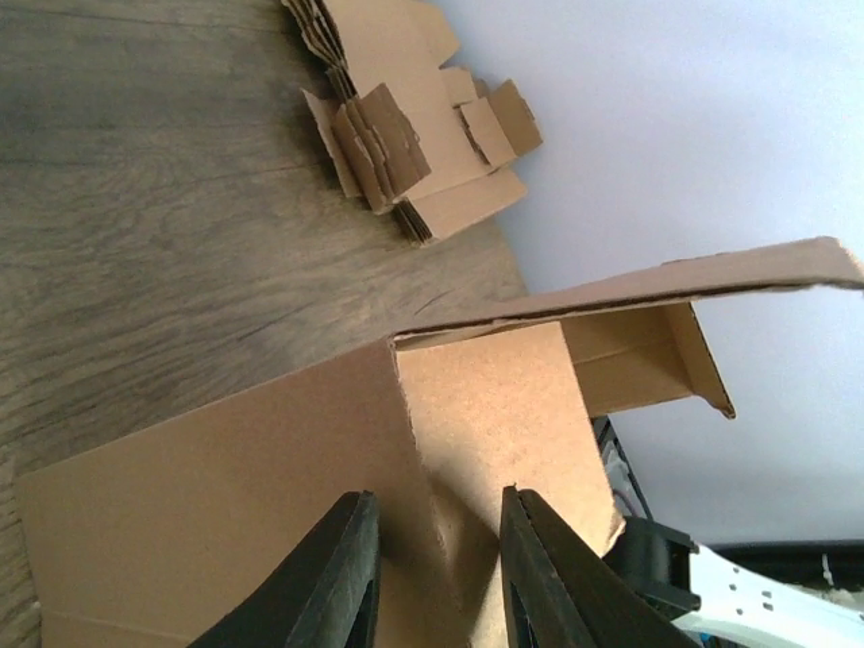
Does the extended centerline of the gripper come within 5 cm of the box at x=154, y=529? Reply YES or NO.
NO

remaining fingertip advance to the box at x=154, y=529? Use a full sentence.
Ignoring sideways offset, the box at x=154, y=529 is ahead of the fingertips along the gripper's axis by 0.046 m.

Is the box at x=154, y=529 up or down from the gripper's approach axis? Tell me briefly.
Go down.

